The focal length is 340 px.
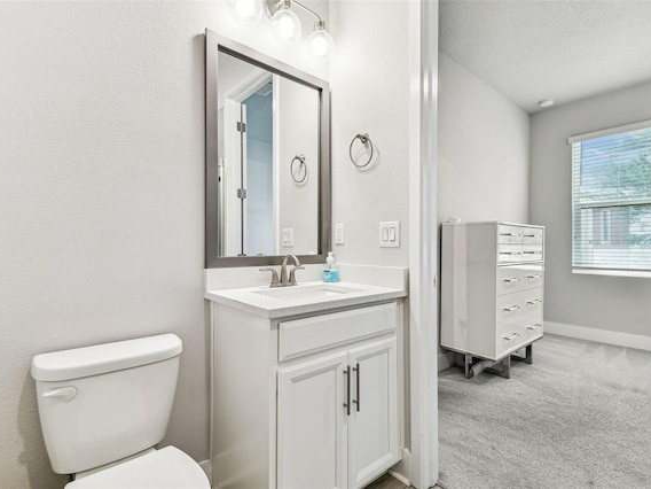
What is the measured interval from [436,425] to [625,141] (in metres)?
3.62

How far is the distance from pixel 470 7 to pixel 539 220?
8.68 ft

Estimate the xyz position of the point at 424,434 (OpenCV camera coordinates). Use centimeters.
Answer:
(43, 83, 149)

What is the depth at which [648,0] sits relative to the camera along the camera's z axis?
2197 mm

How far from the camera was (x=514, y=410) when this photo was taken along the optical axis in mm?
2183

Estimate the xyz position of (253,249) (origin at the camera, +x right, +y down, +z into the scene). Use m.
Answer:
(-0.36, 0.03, 1.72)

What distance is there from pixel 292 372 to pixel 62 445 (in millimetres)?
713

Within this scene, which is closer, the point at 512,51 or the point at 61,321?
the point at 61,321

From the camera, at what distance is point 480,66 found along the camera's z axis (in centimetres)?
300

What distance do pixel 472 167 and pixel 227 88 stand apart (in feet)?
7.77

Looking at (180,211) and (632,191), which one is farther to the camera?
(632,191)

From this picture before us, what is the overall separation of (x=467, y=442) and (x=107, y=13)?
256 centimetres

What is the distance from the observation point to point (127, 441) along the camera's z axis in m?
1.15

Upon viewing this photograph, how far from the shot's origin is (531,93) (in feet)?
11.5

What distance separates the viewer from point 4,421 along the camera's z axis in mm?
1128

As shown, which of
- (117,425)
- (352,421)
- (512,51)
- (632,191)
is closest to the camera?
(117,425)

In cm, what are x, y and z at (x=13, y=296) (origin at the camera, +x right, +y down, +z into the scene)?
(-102, 17, 114)

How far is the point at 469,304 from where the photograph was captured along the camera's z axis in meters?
2.58

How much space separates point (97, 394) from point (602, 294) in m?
4.36

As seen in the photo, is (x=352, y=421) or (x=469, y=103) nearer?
(x=352, y=421)

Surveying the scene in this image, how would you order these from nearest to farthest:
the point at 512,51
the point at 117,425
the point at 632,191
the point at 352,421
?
the point at 117,425
the point at 352,421
the point at 512,51
the point at 632,191

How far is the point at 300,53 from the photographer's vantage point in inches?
73.8

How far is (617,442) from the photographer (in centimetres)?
181
